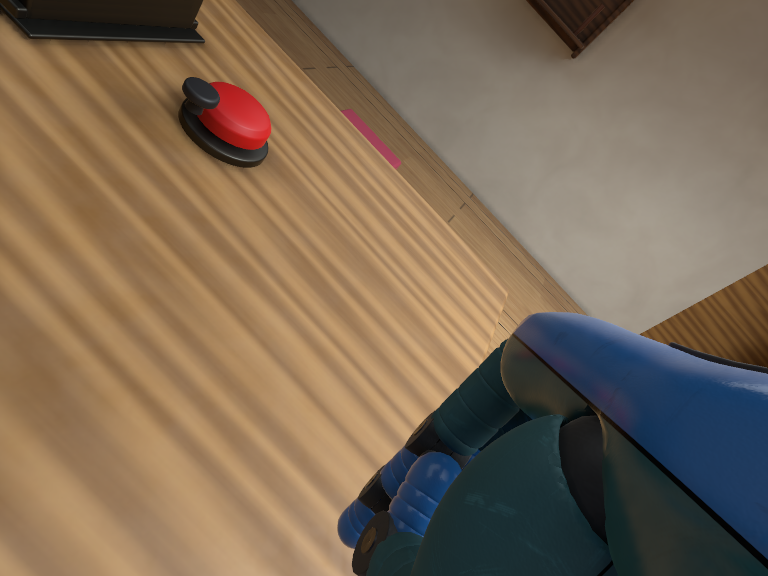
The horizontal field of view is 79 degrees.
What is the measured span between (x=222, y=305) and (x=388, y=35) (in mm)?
3121

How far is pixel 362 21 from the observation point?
308.7 centimetres

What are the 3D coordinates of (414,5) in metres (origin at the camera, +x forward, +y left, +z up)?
(2.931, -0.190, 1.764)

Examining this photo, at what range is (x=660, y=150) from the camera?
2.76m

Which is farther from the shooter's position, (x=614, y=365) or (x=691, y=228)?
(x=691, y=228)

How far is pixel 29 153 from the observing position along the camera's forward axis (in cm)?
39.2

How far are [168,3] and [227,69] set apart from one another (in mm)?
106

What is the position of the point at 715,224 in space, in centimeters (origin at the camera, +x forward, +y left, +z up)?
(280.9, -198.4, 38.0)

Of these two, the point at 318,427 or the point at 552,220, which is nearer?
the point at 318,427

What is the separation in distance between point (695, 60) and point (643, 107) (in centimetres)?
31.4

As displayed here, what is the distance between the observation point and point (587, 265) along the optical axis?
319.3 centimetres

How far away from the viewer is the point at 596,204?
301.2 centimetres

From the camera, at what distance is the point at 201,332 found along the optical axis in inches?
15.65

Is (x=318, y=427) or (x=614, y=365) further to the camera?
(x=318, y=427)

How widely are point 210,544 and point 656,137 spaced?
3.15 meters

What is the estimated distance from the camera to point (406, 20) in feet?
9.79

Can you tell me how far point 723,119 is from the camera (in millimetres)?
2586

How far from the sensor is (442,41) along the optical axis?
2.96 metres

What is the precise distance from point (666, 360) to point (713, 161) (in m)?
3.27

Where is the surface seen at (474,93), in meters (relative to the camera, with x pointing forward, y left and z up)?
(3.012, -0.581, 1.248)

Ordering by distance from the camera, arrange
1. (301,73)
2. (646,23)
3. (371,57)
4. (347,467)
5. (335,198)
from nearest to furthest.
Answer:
(347,467) → (335,198) → (301,73) → (646,23) → (371,57)

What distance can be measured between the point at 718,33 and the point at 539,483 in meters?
3.23

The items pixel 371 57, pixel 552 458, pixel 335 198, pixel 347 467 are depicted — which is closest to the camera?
pixel 552 458
